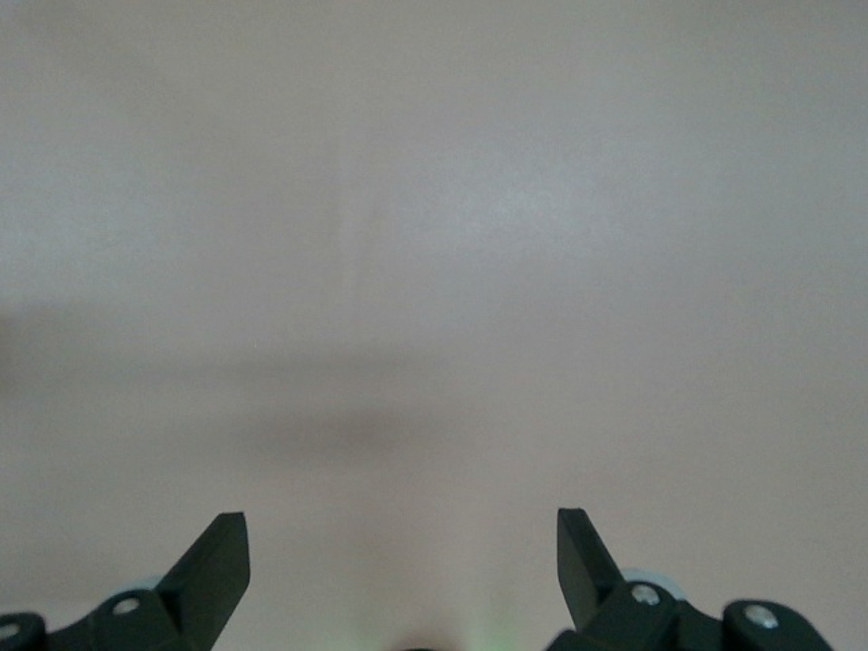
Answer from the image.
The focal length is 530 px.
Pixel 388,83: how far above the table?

Its height is 0.0 centimetres.

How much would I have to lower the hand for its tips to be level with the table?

The tips are 49.5 centimetres up.

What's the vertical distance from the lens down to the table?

It's 65.0 centimetres up.

